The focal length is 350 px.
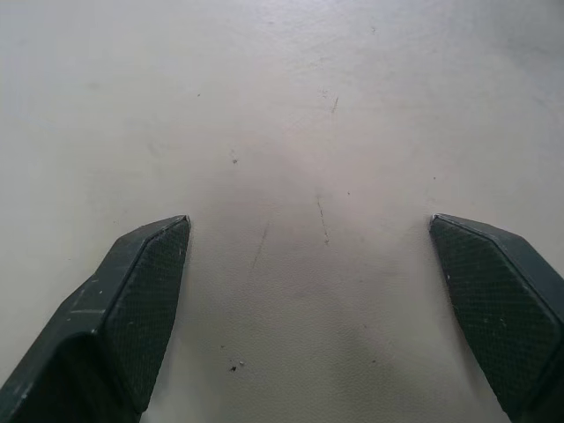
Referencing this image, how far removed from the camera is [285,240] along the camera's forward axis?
0.102m

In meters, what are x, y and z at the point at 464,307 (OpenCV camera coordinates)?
(0.043, 0.022, 0.081)

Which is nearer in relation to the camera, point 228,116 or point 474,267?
point 474,267

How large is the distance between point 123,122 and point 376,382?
11.1 cm

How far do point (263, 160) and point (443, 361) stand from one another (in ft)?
0.247

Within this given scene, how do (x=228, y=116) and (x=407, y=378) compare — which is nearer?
(x=407, y=378)

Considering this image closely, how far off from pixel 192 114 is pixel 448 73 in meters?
0.090

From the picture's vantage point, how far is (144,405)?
0.227 ft

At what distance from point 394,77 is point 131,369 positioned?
0.116 m

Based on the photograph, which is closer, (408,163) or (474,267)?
(474,267)

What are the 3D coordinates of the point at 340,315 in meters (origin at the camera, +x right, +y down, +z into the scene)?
(0.016, 0.028, 0.093)

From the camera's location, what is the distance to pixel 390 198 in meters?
0.105

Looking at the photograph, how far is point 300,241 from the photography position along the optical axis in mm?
101

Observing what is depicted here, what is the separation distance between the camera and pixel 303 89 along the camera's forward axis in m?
0.119

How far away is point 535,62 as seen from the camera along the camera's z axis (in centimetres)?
12.2

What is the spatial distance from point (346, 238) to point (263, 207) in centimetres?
2.6

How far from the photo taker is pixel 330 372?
0.088m

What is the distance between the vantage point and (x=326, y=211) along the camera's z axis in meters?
0.104

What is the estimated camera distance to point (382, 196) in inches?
4.16

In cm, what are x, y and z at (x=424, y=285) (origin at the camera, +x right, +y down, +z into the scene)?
(3.9, 2.0, 9.6)

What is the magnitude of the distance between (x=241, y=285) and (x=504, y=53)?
0.403 feet
